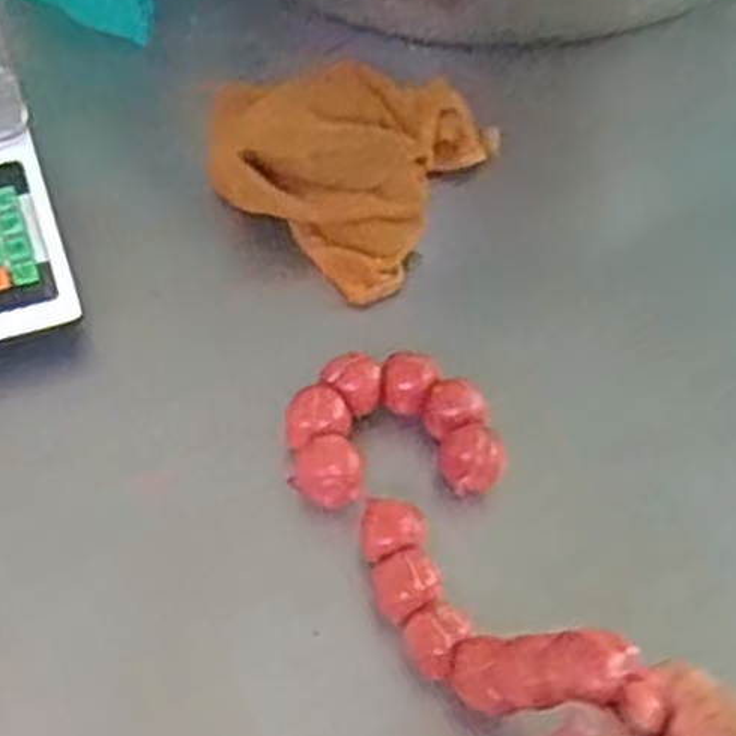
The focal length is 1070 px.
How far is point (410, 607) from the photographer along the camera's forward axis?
540mm

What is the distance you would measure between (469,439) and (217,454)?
182mm

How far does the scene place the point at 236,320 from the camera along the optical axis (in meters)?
0.74

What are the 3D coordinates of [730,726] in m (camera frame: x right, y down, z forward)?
(0.135, 0.135, 0.407)

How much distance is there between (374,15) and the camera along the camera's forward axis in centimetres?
81.1

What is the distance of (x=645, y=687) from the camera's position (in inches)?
17.22

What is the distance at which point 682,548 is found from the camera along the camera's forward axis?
0.68 metres

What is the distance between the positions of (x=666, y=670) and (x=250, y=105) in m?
0.47

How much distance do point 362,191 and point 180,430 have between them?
7.34 inches

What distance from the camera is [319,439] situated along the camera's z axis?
0.59 m

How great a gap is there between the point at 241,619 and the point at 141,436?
5.26 inches

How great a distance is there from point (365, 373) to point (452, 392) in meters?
0.05

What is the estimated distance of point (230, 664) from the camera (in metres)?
0.65

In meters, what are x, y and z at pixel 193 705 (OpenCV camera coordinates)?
(-0.107, 0.208, 0.631)

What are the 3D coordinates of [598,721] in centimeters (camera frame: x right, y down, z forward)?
(9.3, 14.3, 43.1)

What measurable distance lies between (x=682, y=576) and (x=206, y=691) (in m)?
0.30

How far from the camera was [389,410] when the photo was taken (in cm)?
61.5

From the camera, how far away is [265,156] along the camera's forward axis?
26.64 inches
